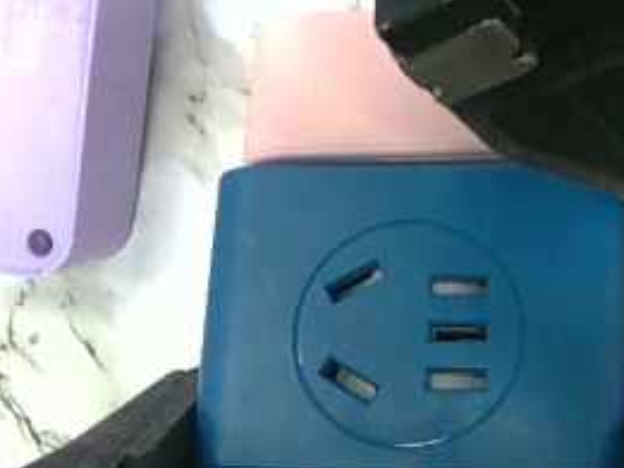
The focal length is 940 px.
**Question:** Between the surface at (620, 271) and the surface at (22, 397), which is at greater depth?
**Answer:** surface at (22, 397)

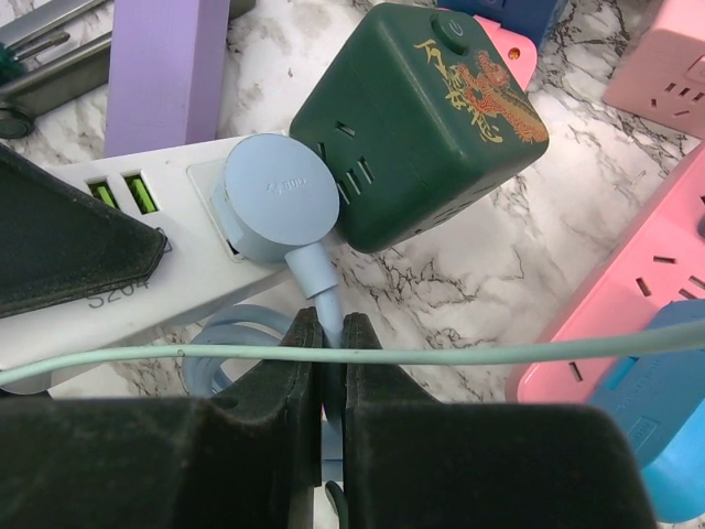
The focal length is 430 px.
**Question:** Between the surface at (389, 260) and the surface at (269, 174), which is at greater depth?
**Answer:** surface at (389, 260)

